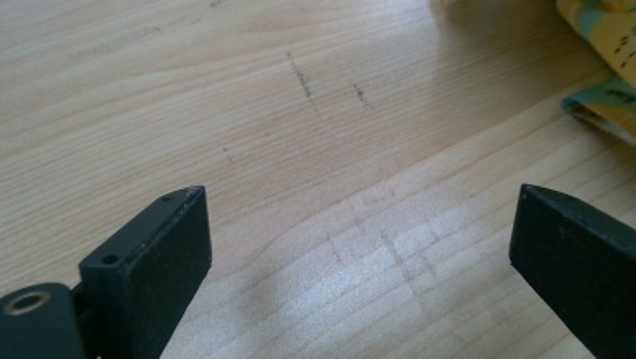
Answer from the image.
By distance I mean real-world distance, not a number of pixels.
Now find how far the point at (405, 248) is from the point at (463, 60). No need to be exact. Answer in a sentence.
The distance from the point at (463, 60) to the point at (405, 248) is 0.09 m.
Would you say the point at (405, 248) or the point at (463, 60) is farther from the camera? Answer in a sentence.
Given the point at (405, 248) and the point at (463, 60), the farther one from the lens is the point at (463, 60).
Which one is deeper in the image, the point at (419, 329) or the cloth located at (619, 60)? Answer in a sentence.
Measured from the camera, the farther of the cloth located at (619, 60) and the point at (419, 329) is the cloth located at (619, 60).
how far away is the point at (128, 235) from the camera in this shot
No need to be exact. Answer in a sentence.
From the viewpoint of this photo, the point at (128, 235) is 0.07 m away.
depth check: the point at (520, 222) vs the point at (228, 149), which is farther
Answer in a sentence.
In this photo, of the point at (520, 222) and the point at (228, 149), the more distant one is the point at (228, 149).
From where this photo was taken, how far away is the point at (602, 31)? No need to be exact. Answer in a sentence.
Along the camera's viewing axis, the point at (602, 31) is 0.14 m out.
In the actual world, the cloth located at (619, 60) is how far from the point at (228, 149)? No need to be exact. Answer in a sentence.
The cloth located at (619, 60) and the point at (228, 149) are 0.16 m apart.
